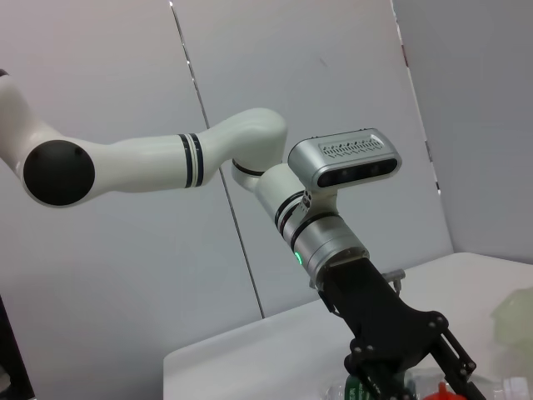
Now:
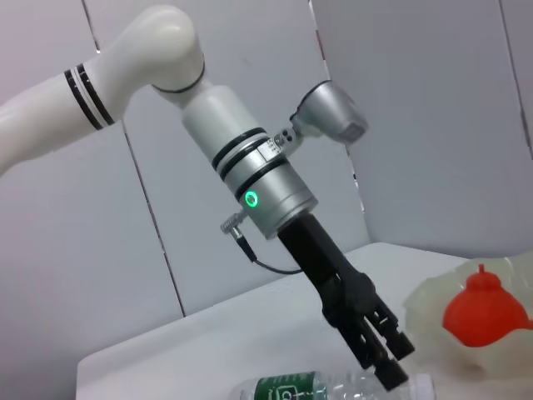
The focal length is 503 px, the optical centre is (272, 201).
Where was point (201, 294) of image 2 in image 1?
[279, 298]
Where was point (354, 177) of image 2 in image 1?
[436, 185]
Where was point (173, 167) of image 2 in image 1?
hidden
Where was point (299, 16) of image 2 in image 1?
[381, 23]
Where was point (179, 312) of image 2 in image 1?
[258, 313]
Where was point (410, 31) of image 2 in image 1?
[499, 34]
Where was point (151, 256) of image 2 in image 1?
[232, 258]
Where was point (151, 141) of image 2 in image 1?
hidden
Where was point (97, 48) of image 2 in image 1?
[187, 59]
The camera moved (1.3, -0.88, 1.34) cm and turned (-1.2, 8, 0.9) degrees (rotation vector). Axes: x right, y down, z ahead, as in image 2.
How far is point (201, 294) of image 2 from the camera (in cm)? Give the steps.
In image 1: (279, 298)
Lens distortion: small
Corrected for the turn = (279, 298) rotated by (1.2, -8, -0.9) degrees = (210, 288)
Parallax in x = 210 − 201 = 9 px, too small to triangulate
Estimated depth ≈ 92.7 cm
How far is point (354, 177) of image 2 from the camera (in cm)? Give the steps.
In image 1: (436, 185)
Lens distortion: small
Corrected for the turn = (436, 185) rotated by (1.2, -8, -0.9) degrees = (361, 173)
Parallax in x = 361 − 354 = 7 px, too small to triangulate
Estimated depth ≈ 101.9 cm
